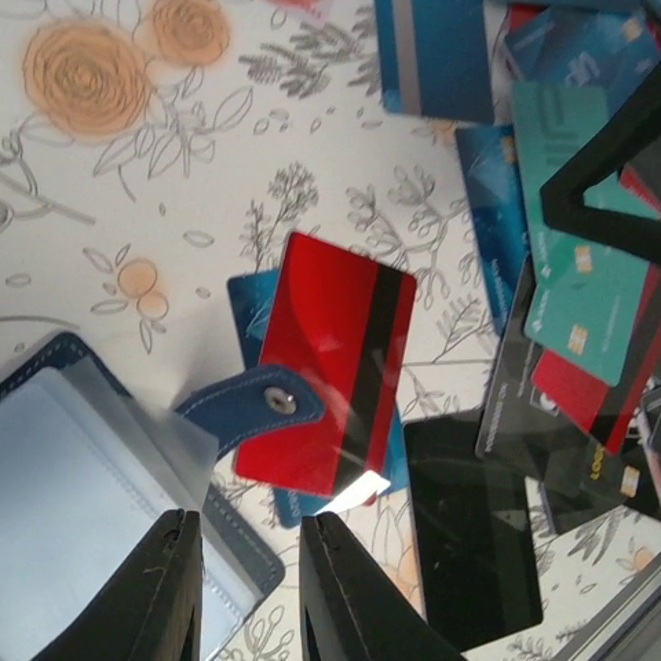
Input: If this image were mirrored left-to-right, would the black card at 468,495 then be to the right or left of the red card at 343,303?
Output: left
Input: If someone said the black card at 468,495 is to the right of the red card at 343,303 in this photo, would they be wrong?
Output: no
